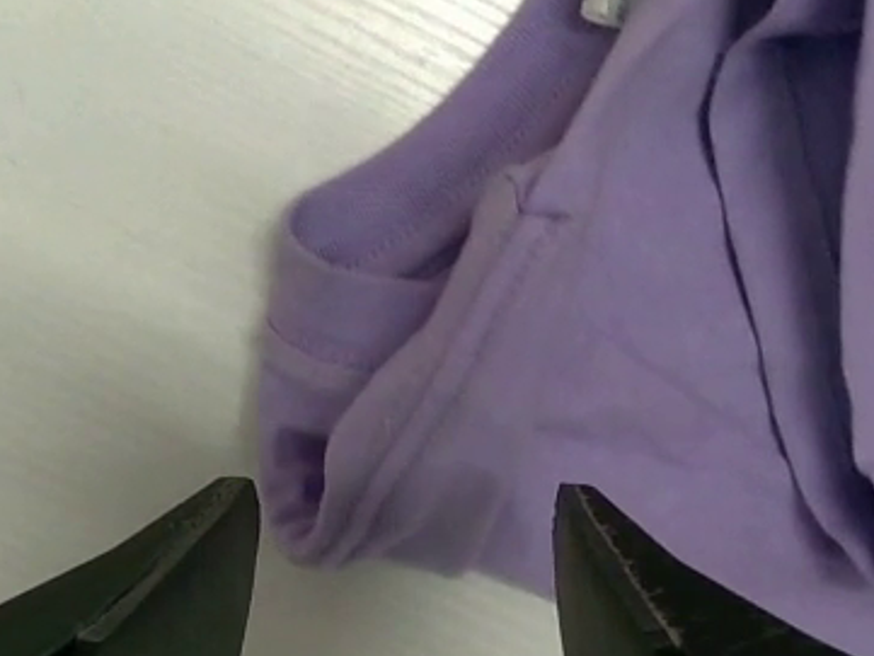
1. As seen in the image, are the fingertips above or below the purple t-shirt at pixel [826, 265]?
Below.
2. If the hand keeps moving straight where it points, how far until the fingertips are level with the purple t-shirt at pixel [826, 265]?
70 mm.
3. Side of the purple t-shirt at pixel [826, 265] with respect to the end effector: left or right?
Right.
